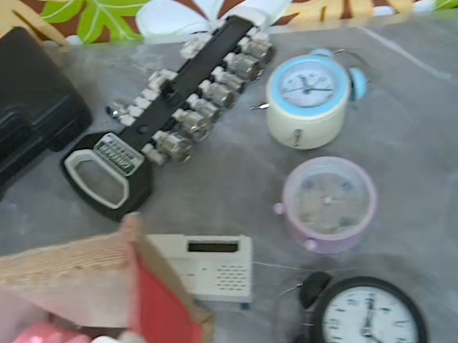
Grasp planning: width of the alarm clock seen at (313,86)?
Options: 0.056 meters | 0.088 meters
0.088 meters
What's the distance to the alarm clock seen at (313,86) from the camera position?
Options: 0.245 meters | 0.407 meters
0.407 meters
